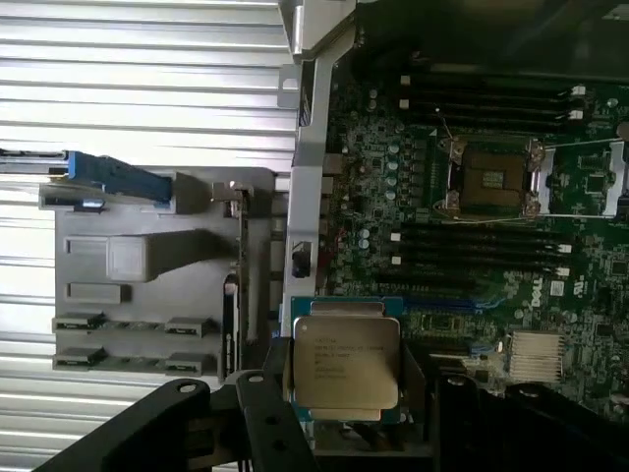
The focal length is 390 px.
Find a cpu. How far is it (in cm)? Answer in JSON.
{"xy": [346, 365], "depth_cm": 13.7}
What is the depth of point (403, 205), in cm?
35.4
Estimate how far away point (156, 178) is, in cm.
31.9
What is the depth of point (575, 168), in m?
0.347
